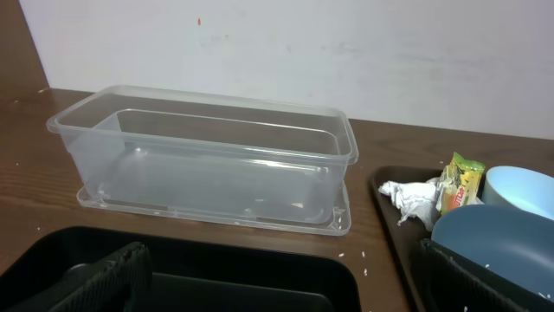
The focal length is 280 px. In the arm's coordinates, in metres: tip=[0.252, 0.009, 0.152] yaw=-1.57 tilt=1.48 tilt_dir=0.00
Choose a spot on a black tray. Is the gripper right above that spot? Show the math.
Black tray: pixel (260, 261)
Going straight down, the gripper lands: below the picture
Error right in the picture ~ -0.001 m
Error up in the picture ~ 0.100 m
Picture right, in the arm's axes = (cos(yaw), sin(yaw)) = (cos(-1.57), sin(-1.57)) = (0.001, -1.000)
Picture up, in the arm's axes = (-sin(yaw), cos(yaw)) = (1.000, 0.001)
Move = error right * picture right + error up * picture up = -0.001 * (0.001, -1.000) + 0.100 * (1.000, 0.001) = (0.100, 0.001) m
New position = tip + move = (0.252, 0.009) + (0.100, 0.001) = (0.352, 0.010) m
Length of the move = sqrt(0.100**2 + 0.001**2) = 0.100 m
Lined up (within 0.02 m)? 0.100 >= 0.02, so no
